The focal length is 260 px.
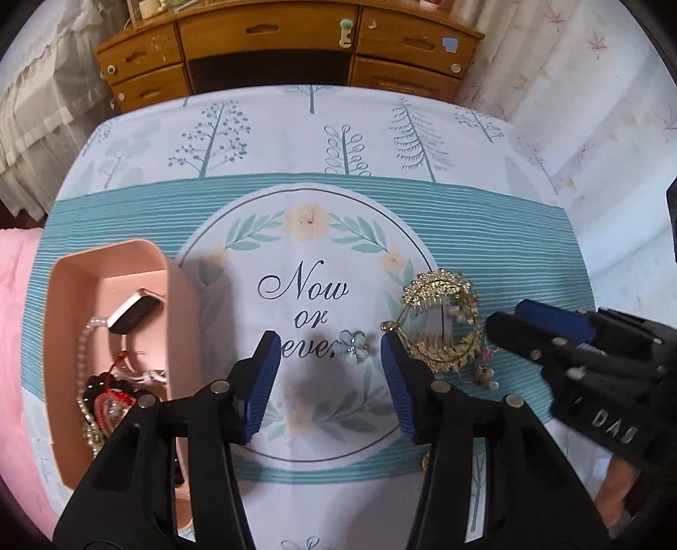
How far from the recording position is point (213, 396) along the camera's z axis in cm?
7.0

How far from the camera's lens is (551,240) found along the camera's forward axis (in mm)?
211

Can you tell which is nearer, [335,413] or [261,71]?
[335,413]

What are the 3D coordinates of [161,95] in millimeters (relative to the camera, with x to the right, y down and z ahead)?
(-566, -567, 585)

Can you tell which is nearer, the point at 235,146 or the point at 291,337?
the point at 291,337

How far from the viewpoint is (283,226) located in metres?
0.186

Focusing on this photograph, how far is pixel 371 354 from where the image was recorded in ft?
0.515

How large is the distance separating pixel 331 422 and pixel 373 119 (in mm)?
276

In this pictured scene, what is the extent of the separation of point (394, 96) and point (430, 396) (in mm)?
326

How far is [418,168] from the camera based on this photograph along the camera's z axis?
222 mm

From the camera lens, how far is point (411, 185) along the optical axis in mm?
213

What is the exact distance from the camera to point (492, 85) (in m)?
0.456

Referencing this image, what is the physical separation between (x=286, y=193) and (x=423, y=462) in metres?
0.223

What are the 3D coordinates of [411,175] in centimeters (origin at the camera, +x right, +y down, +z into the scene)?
(7.2, -8.2, 21.7)

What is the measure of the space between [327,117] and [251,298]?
0.644ft

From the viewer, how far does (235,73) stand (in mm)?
576

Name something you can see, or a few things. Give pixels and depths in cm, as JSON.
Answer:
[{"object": "cloth", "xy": [507, 237], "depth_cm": 20.3}, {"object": "small beaded earring", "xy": [486, 375], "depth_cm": 15.0}, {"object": "watch", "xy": [135, 311], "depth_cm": 13.3}, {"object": "pale blue flower clip", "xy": [352, 346], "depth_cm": 15.8}, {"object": "pink box", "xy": [177, 322], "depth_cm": 12.0}]

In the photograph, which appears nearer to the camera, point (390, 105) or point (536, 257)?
point (536, 257)
